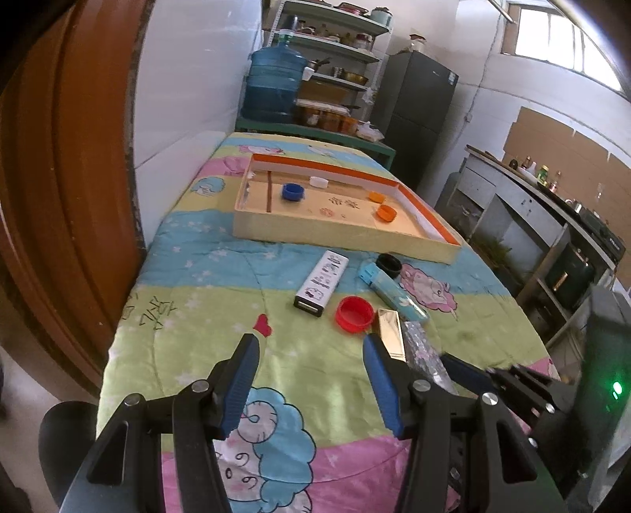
### Looking at this photo, is the dark refrigerator at column 418, row 115 farther from the camera than the point at column 178, row 105?
yes

### Looking at this photo, is the quilt-covered table at column 205, row 284 farther from the camera than the point at column 411, row 168?
no

### Looking at this photo, is the point at column 217, row 301 farther from the camera than the point at column 174, row 338?
yes

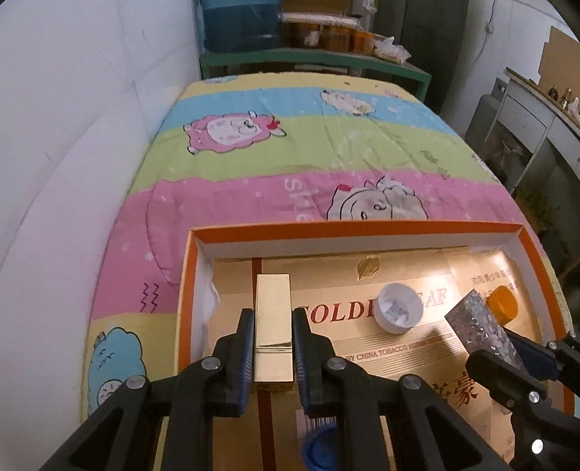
### Looking at this photo, is the orange-rimmed tray at column 358, row 228 farther from the camera than the gold rectangular box at column 273, row 325?
yes

### Looking at this photo, is the point at column 212, row 92 farther from the camera than the point at column 254, row 110?
yes

### Looking at this photo, is the point at column 374, row 90 farther from the camera than the point at column 266, row 55?
no

